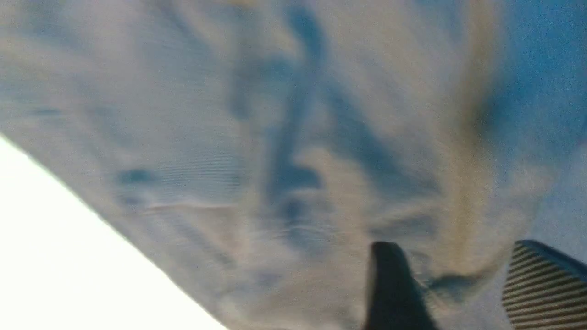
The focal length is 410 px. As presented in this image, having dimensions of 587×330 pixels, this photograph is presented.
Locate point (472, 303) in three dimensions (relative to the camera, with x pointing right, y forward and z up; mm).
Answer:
(75, 176, -57)

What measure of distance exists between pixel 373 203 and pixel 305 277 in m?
0.044

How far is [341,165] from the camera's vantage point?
157 mm

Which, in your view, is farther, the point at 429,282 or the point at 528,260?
the point at 429,282

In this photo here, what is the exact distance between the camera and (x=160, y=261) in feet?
0.588

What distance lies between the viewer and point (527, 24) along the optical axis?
0.449 feet

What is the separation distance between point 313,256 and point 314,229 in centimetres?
1.3

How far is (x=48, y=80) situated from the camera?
15.2cm

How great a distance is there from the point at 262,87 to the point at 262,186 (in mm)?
38

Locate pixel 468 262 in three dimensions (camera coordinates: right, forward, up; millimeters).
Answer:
(70, 168, -37)

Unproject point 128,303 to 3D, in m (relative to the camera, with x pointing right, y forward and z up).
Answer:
(-0.080, 0.201, -0.065)

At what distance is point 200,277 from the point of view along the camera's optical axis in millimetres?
180

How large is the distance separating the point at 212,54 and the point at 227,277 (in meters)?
0.092

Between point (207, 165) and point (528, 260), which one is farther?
point (207, 165)

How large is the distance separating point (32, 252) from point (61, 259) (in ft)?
0.045

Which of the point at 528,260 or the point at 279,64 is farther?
the point at 279,64

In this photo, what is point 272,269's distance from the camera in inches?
6.90

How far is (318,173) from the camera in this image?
0.519 ft

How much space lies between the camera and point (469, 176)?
0.508 feet

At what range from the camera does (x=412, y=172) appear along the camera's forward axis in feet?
0.511

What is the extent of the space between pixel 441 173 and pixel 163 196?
0.109 meters
